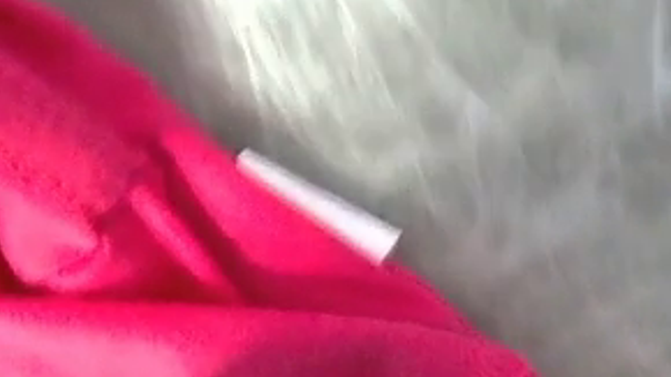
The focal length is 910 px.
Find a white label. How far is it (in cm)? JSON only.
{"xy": [320, 207], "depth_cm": 13.5}
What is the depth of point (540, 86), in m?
0.117
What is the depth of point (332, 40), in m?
0.121
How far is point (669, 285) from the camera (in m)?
0.127
